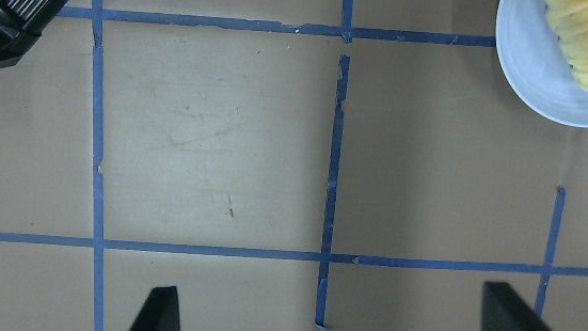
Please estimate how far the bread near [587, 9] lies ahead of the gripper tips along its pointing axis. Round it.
0.29 metres

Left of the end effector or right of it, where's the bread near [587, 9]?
right

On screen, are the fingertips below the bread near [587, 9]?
yes

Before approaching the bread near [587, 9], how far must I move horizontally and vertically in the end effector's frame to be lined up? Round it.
0.25 metres right, 0.12 metres up

